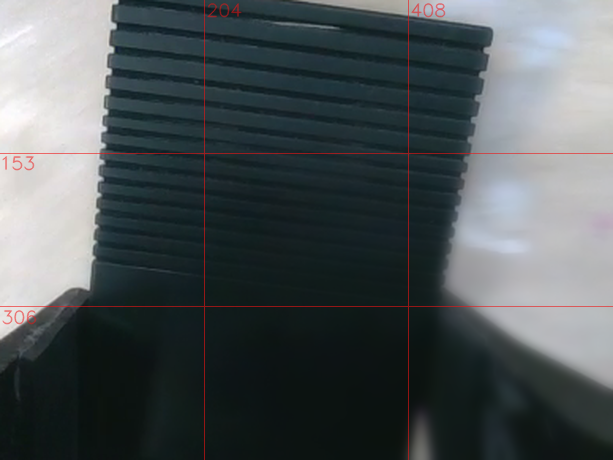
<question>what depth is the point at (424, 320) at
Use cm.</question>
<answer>13.2</answer>
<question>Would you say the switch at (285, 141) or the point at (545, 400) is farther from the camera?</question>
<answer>switch at (285, 141)</answer>
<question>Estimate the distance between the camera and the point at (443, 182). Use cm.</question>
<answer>12.7</answer>
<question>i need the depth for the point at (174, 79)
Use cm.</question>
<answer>12.3</answer>
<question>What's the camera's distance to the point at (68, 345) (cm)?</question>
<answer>12.6</answer>
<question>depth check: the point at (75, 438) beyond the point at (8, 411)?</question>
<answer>Yes</answer>
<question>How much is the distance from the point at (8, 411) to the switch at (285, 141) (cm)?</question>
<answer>6.4</answer>
